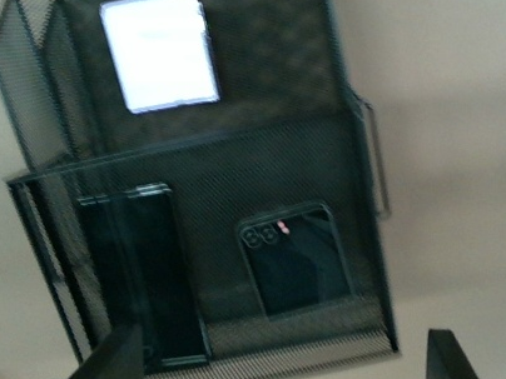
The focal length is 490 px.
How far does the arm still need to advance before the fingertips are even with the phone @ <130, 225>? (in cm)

20.3 centimetres forward.

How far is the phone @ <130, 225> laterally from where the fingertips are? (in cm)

That's 13.1 centimetres to the left.

